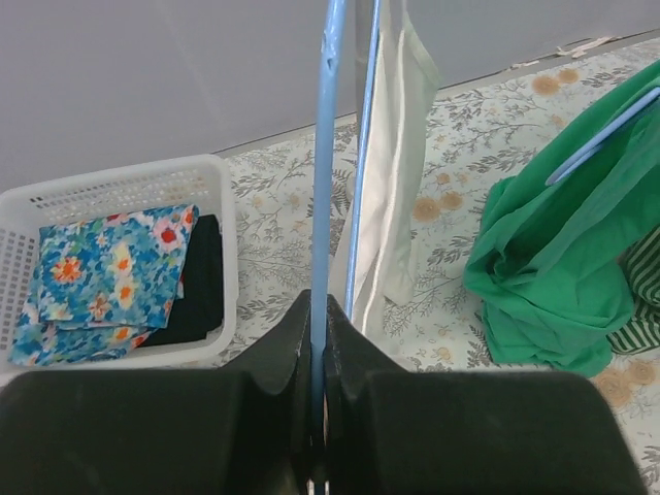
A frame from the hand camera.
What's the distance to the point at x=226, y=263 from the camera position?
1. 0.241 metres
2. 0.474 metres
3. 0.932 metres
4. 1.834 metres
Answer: 2. 0.474 metres
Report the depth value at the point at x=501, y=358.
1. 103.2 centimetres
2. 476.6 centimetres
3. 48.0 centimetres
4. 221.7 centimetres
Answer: 3. 48.0 centimetres
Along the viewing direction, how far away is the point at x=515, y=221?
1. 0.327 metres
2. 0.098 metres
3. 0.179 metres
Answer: 1. 0.327 metres
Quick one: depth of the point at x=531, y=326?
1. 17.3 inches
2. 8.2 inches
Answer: 1. 17.3 inches
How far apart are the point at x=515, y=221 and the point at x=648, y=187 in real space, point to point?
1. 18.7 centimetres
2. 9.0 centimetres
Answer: 1. 18.7 centimetres
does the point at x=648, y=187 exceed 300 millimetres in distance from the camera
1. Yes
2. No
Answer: 1. Yes
